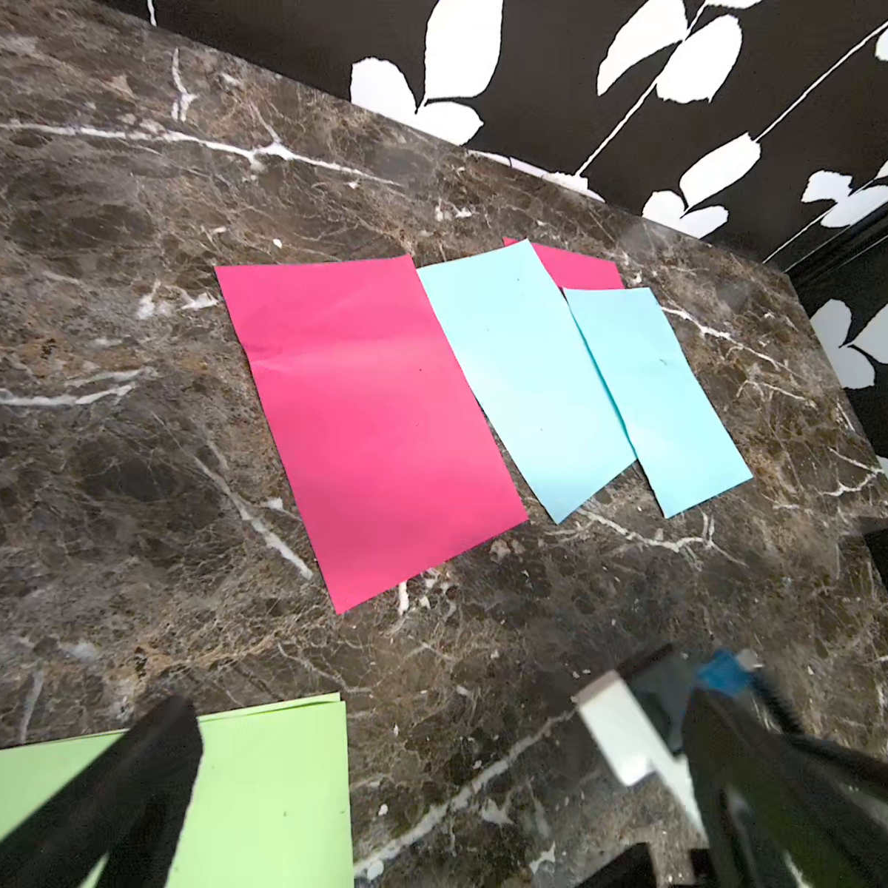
In which direction, right or left, would the light green paper near column 268, row 812 travel across the frame if it were brought toward the middle? Answer: Right.
If someone accidentally deleted half the image and the part of the light green paper near column 268, row 812 survived, which half went, right or left? Answer: Right.
